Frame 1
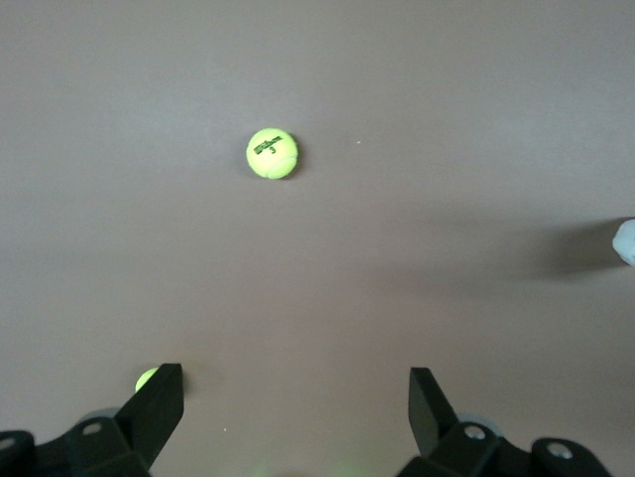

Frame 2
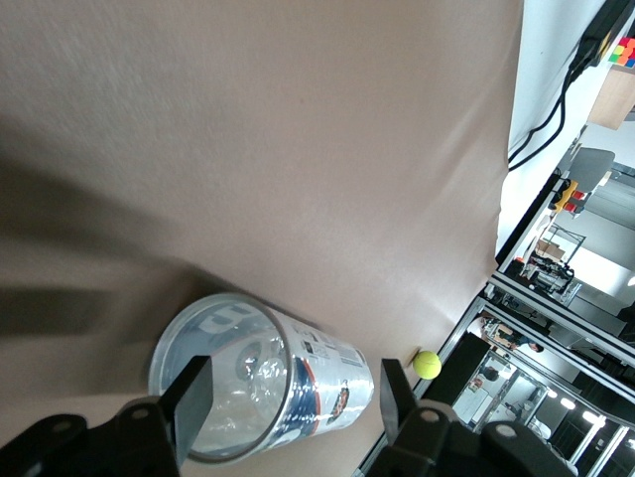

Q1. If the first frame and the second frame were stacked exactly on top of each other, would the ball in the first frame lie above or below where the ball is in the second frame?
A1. Above.

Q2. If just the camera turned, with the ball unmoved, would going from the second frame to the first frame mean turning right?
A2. Yes.

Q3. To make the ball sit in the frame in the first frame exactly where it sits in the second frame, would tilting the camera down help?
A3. No.

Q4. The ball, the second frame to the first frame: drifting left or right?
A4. Left.

